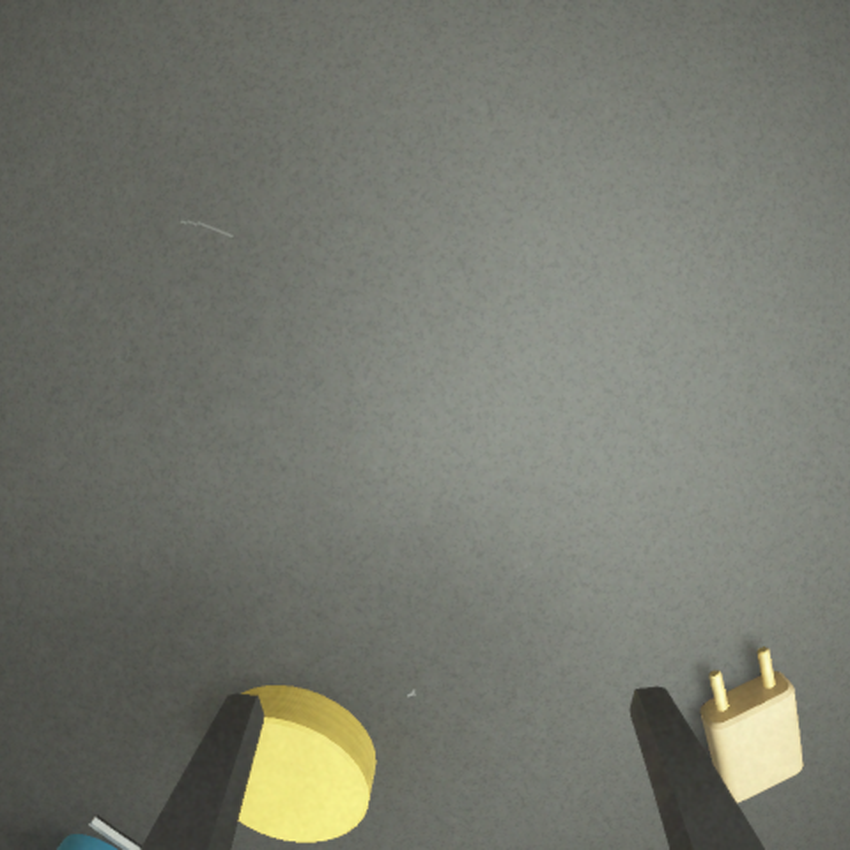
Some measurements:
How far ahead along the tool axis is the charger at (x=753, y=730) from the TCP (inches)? 2 in.
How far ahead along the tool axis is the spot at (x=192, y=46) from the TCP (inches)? 5 in.
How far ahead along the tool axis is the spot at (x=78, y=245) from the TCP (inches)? 4 in.
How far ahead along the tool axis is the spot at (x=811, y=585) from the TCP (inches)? 3 in.
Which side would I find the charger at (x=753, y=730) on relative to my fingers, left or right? Right.
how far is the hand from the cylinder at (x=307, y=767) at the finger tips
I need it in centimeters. 10 cm.
